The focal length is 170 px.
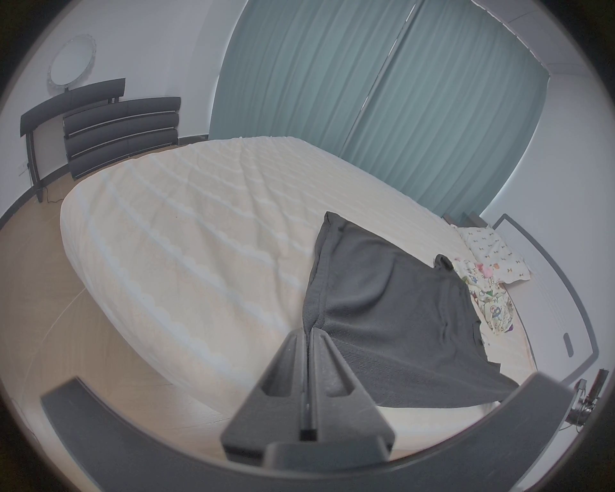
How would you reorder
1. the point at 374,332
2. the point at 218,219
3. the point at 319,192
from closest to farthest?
the point at 374,332, the point at 218,219, the point at 319,192

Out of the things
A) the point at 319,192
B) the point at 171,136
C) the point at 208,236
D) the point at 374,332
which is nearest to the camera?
the point at 374,332

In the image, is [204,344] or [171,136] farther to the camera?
[171,136]

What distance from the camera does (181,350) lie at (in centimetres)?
13.3

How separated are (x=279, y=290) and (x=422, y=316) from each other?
28.4 centimetres

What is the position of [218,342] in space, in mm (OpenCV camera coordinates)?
(-96, 105, 153)

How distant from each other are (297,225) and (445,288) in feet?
1.50

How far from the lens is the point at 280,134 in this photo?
5.131ft

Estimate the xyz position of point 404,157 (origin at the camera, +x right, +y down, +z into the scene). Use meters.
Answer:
(0.917, -0.835, 1.319)

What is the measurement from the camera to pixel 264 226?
1.025ft

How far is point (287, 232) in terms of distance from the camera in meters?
0.33

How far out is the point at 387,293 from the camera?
28.9 cm

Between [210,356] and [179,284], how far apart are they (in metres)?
0.10

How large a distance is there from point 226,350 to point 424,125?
1.89 meters

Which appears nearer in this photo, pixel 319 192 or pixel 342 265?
pixel 342 265

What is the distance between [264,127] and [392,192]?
59.16 inches

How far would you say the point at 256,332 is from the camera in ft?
0.58

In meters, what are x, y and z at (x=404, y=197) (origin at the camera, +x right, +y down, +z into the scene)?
(0.737, -0.366, 1.121)

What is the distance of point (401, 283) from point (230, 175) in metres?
0.51

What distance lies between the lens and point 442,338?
9.57 inches

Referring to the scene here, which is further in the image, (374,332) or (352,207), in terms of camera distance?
(352,207)

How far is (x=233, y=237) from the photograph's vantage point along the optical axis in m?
0.27

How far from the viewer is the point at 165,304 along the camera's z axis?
15.3 cm
